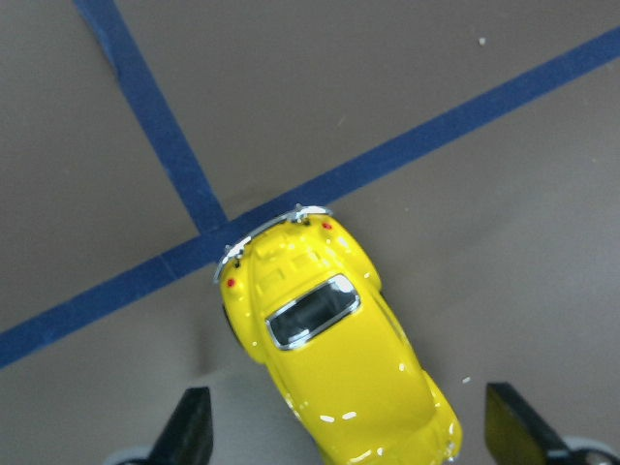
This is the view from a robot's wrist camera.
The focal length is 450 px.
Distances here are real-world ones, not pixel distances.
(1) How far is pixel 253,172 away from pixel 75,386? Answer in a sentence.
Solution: The distance of pixel 253,172 from pixel 75,386 is about 90 millimeters.
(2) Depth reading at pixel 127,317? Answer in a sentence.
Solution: Measured from the camera, pixel 127,317 is 143 millimeters away.
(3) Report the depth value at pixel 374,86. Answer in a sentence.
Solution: Pixel 374,86 appears at a camera distance of 143 millimeters.
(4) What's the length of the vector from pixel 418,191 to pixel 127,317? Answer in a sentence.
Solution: The estimated distance from pixel 127,317 to pixel 418,191 is 104 millimeters.
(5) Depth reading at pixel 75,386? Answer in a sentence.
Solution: Judging by eye, pixel 75,386 is 145 millimeters from the camera.
